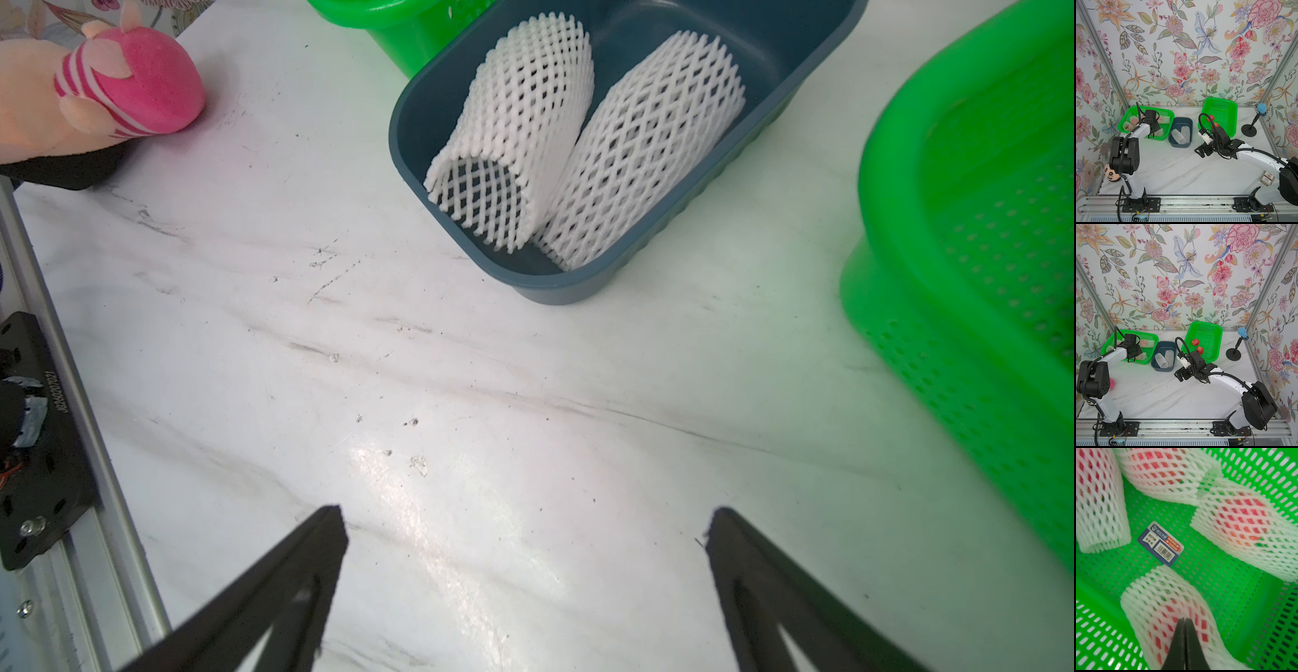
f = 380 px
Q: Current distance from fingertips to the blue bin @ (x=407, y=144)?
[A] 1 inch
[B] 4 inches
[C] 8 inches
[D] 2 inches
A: C
